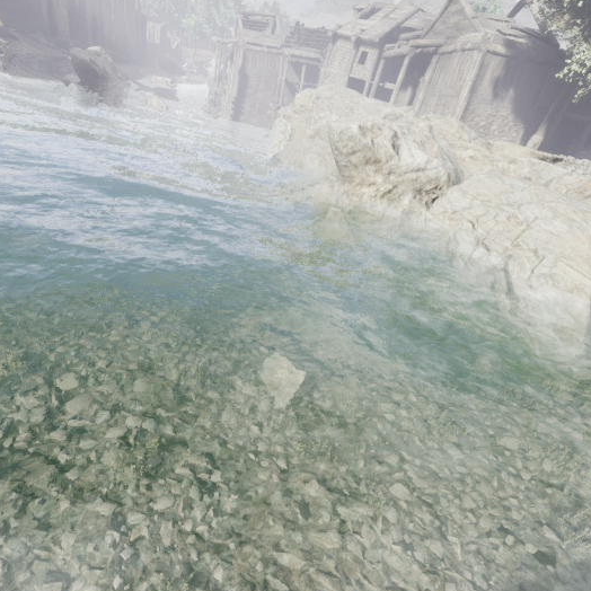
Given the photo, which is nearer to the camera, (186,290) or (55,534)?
(55,534)

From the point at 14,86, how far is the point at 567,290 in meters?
29.1

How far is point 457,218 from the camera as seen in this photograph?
33.5 feet

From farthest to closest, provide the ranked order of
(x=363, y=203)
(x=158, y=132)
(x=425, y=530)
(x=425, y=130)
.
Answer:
(x=158, y=132), (x=425, y=130), (x=363, y=203), (x=425, y=530)

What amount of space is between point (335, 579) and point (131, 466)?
219cm

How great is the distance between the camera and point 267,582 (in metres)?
2.83

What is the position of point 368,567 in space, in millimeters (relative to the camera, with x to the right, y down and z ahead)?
(643, 2418, 3059)

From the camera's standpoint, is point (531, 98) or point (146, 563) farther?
point (531, 98)

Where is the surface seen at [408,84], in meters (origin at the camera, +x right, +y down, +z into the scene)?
(8.73, -16.25, 29.37)

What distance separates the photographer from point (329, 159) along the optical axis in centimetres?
1419

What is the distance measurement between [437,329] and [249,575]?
7.19 meters

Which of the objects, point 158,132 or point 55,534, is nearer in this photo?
point 55,534

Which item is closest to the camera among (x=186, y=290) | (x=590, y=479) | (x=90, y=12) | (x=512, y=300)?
(x=590, y=479)

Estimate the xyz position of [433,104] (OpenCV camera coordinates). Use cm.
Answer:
(937, -1293, 2581)

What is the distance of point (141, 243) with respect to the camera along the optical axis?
329 inches

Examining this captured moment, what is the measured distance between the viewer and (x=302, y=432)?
14.0ft

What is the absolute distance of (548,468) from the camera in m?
4.43

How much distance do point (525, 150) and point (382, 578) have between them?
553 inches

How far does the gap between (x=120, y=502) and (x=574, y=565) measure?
439 centimetres

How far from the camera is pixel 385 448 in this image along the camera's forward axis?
4.28 m

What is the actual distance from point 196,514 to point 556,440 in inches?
176

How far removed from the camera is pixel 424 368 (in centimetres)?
640

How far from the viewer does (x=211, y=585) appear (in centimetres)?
274
